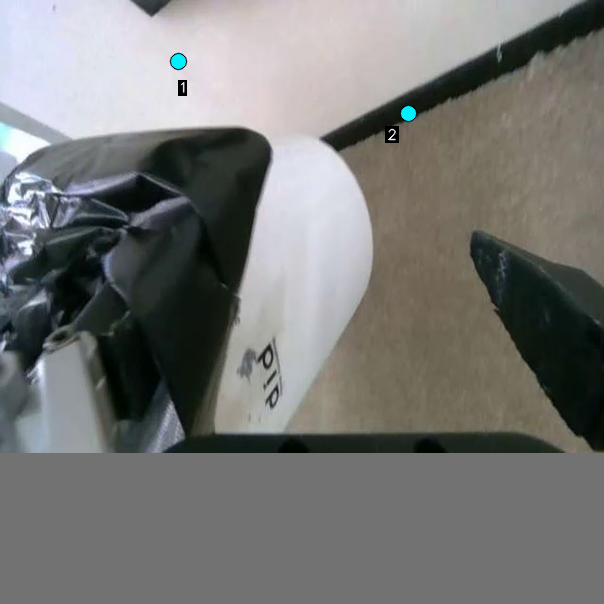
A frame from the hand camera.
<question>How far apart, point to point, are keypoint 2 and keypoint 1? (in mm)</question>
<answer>426</answer>
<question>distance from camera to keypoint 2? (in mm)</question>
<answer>594</answer>
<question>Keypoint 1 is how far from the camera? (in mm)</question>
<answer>518</answer>
